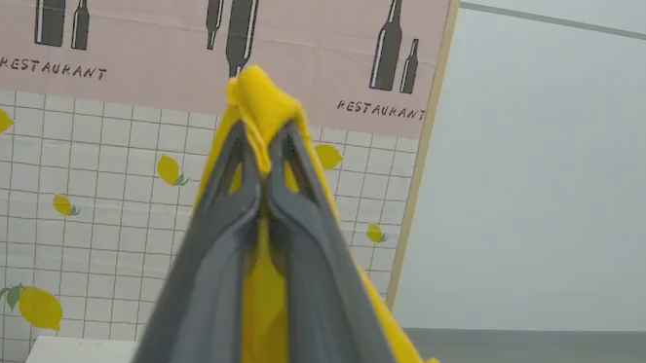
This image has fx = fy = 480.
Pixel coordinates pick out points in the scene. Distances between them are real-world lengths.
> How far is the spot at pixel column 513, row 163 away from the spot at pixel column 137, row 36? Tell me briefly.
Around 93.8 centimetres, point to point.
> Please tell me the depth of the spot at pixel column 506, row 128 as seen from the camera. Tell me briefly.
121.3 centimetres.
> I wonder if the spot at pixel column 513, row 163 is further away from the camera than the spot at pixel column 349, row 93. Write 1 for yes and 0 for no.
1
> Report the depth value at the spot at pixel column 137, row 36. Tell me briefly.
About 74.6 centimetres from the camera.
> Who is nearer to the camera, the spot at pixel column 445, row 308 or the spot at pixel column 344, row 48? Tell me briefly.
The spot at pixel column 344, row 48, it seems.
